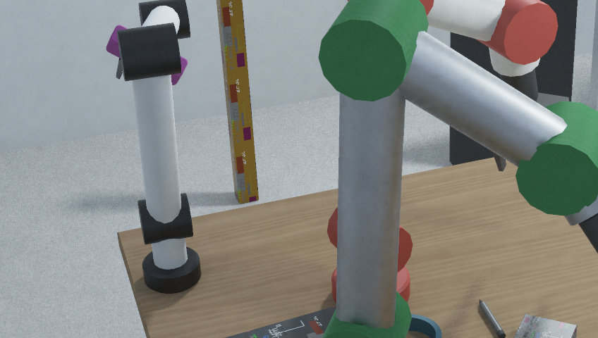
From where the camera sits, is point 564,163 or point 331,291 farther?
point 331,291

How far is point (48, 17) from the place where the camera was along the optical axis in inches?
157.90

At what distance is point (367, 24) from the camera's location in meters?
1.278

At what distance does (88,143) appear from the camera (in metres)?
4.214

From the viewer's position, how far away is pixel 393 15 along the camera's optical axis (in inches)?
51.26

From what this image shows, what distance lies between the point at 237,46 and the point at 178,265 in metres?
1.725

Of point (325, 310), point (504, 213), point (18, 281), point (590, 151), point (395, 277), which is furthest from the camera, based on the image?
point (18, 281)

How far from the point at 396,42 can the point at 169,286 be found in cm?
76.0

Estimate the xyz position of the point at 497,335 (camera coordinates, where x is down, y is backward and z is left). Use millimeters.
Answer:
(236, -1784, -281)

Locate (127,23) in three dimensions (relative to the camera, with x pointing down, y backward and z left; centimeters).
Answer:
(-47.2, -408.7, 55.6)

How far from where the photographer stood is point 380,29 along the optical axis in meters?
1.277

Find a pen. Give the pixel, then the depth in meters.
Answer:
(491, 319), 1.806 meters

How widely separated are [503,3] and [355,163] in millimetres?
430

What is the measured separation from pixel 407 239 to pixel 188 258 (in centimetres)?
35.2

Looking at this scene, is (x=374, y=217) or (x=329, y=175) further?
(x=329, y=175)

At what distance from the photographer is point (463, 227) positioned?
2033 millimetres

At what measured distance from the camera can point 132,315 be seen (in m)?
3.380

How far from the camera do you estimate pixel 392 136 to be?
4.501ft
